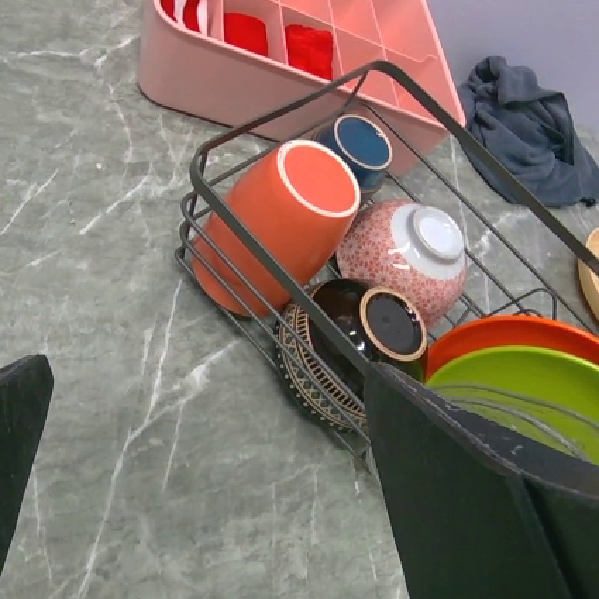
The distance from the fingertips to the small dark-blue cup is 300 millimeters.
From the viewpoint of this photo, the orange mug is 307 millimeters away.
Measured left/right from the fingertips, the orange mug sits 42 millimeters to the right.
